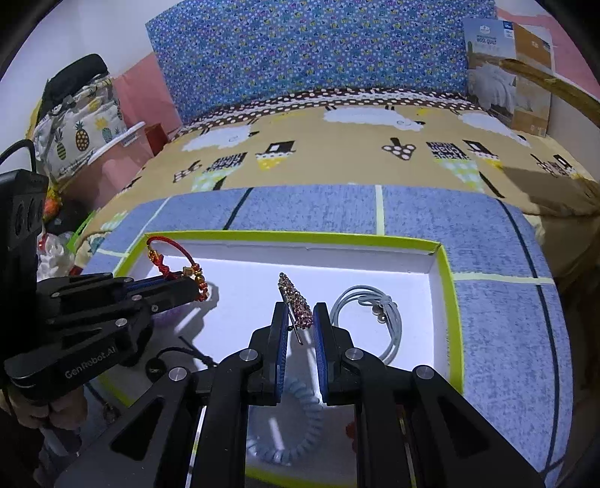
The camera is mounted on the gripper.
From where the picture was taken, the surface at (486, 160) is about 37.5 cm away.
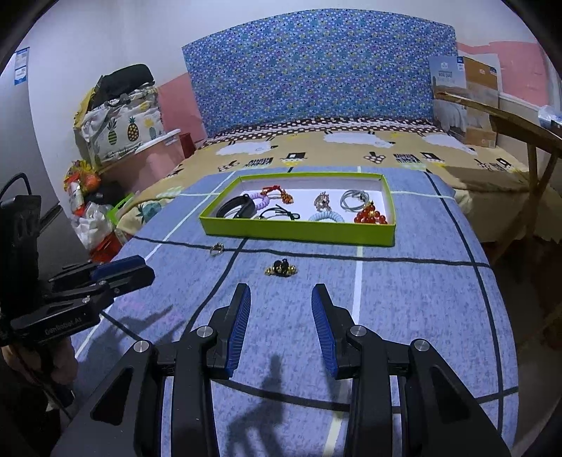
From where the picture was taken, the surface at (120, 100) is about 69.9 cm away.
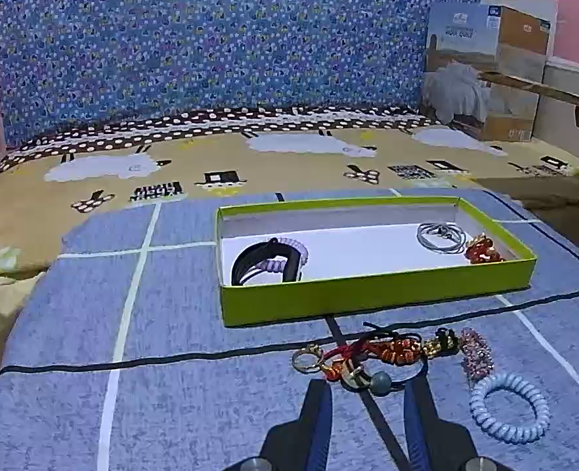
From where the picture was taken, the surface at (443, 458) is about 7.4 cm away.
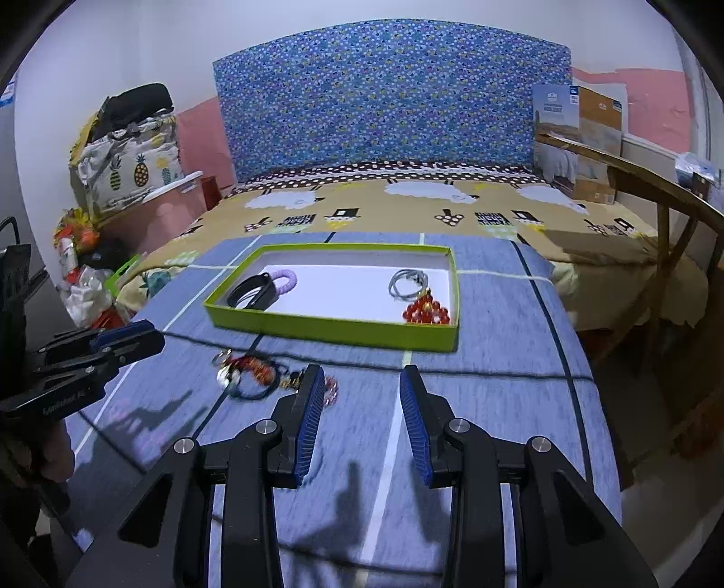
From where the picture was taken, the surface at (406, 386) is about 10.6 cm away.
